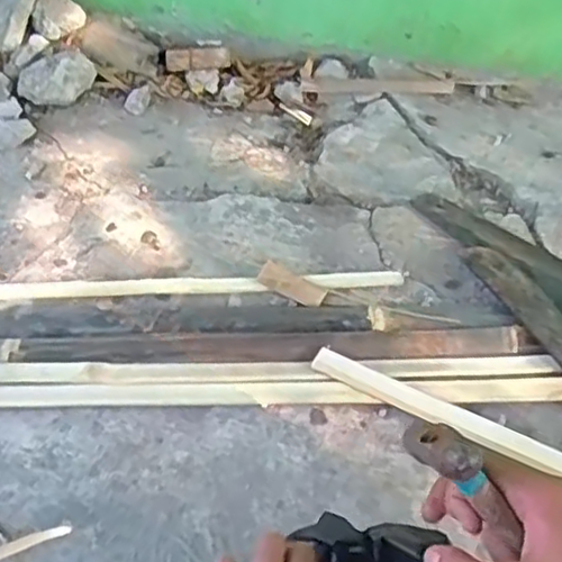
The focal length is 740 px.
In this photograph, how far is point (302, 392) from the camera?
721 mm

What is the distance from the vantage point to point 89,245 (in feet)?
2.857

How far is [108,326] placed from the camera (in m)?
0.768

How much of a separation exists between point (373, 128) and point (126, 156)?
33.6 cm

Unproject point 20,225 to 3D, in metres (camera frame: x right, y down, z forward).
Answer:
(-0.315, -0.067, 0.894)

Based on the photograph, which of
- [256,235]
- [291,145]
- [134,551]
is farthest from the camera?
[291,145]

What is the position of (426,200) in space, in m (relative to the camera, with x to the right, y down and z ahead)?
(0.179, -0.099, 0.905)

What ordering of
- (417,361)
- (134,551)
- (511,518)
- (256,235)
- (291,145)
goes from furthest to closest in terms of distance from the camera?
(291,145), (256,235), (417,361), (134,551), (511,518)

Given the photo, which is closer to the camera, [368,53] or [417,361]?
[417,361]

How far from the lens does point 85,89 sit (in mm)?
1040

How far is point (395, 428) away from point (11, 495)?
35.5cm

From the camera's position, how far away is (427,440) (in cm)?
42.3

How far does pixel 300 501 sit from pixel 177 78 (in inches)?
26.49

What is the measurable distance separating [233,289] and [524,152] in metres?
0.438

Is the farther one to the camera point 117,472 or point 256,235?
point 256,235

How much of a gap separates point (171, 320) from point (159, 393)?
0.087m

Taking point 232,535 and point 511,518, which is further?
point 232,535

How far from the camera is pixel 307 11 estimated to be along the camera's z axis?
1063 millimetres

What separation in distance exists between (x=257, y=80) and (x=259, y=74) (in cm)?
1.3

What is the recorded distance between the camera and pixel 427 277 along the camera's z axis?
0.834m

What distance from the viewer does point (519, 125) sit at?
99.0cm

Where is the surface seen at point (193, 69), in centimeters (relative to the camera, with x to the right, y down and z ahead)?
(-12.6, -30.6, 106.7)

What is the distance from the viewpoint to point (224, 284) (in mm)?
807
